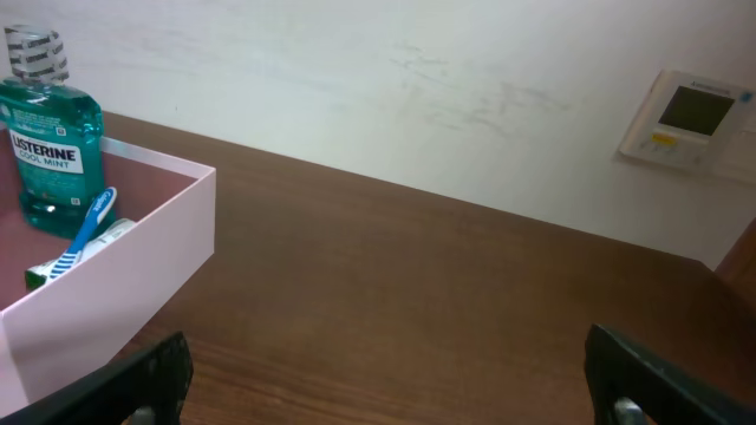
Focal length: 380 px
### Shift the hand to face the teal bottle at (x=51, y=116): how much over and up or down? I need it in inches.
Left: 9.9 inches, then up: 0.6 inches.

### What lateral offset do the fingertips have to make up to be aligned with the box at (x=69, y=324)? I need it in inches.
Left: 6.8 inches.

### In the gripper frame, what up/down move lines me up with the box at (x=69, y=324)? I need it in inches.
Down: 3.0 inches.

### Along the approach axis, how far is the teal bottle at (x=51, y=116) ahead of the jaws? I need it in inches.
Approx. 8.8 inches.

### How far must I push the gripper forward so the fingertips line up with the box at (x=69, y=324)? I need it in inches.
Approx. 3.8 inches.

